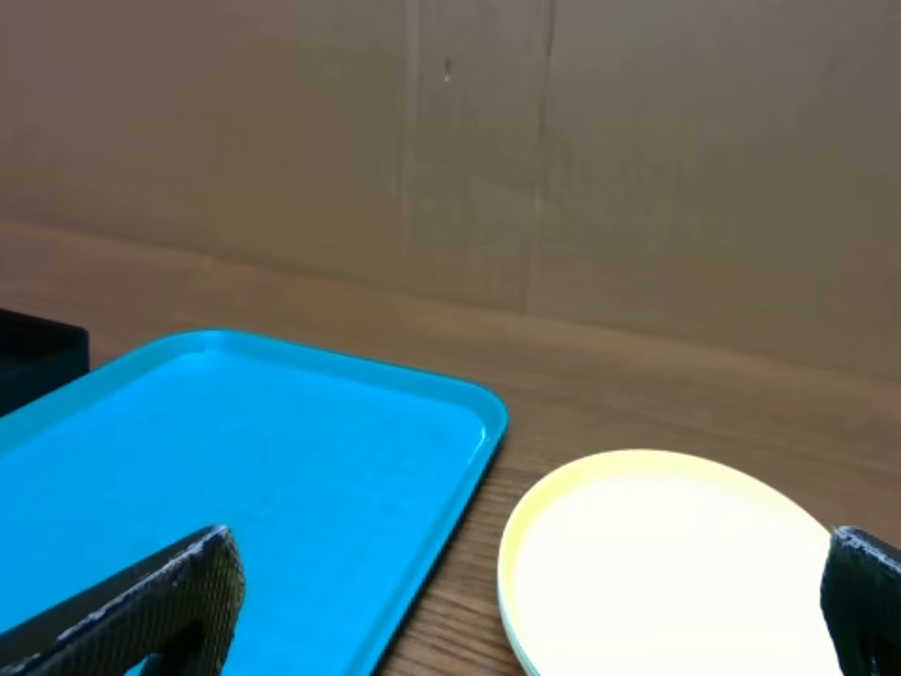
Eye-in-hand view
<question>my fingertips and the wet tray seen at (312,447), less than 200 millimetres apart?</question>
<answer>nope</answer>
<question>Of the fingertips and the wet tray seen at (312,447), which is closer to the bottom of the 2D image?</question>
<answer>the fingertips</answer>
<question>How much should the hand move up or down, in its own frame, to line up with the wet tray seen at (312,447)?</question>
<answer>169 millimetres down</answer>
